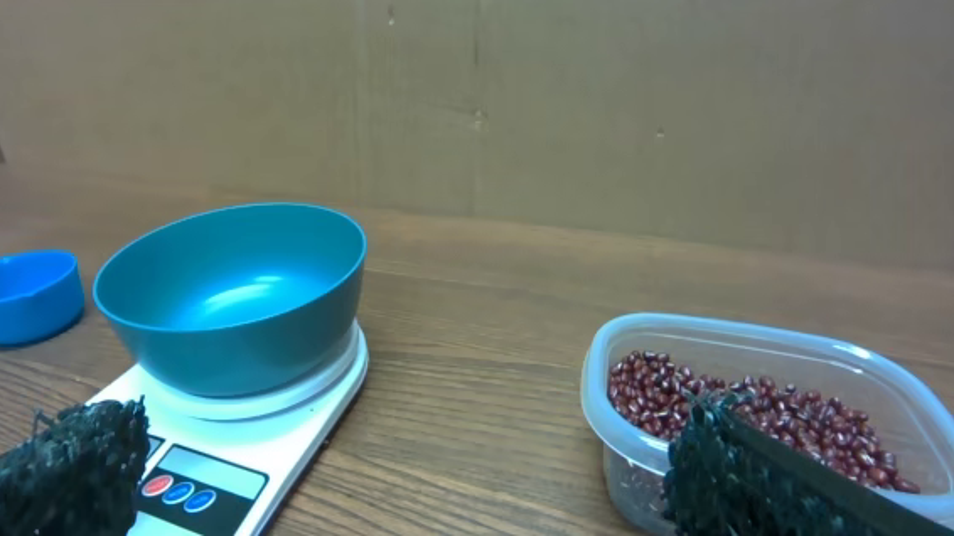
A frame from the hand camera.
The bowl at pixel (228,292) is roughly 13.8 centimeters across.
